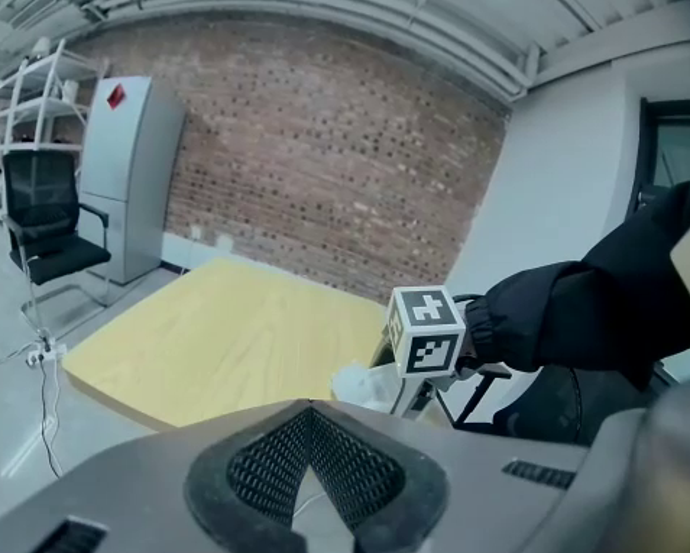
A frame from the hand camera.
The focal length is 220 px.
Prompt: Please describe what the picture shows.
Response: The picture shows a wide-angle view from a gripper of a room with a brick wall, a light wooden table, a black chair, a tall pale refrigerator-like unit, and a dark-sleeved arm beside a cube bearing black and white markers.

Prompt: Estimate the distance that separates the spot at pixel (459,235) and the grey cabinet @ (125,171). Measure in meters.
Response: Measured point to point, the spot at pixel (459,235) and the grey cabinet @ (125,171) are 2.57 metres apart.

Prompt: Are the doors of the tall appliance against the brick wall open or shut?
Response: The doors of the tall appliance are shut.

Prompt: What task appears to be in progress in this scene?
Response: Handling a white item at a table

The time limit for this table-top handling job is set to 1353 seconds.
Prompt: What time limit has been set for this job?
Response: The time limit has been set to 1353 seconds.

